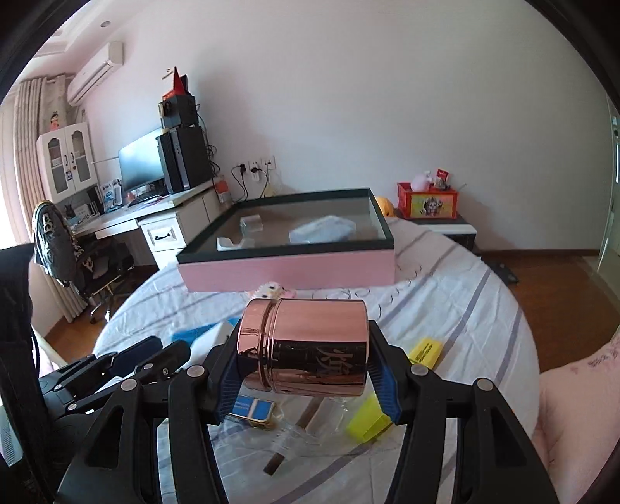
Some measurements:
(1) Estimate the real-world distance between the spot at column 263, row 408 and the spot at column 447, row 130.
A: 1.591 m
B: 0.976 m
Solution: A: 1.591 m
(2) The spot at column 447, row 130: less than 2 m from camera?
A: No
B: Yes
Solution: B: Yes
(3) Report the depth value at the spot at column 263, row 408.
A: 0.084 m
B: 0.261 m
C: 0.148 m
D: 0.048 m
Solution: C: 0.148 m
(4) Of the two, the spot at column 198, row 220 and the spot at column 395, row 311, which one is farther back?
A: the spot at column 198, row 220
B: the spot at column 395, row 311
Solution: A: the spot at column 198, row 220
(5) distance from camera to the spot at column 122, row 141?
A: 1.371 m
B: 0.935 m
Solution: A: 1.371 m
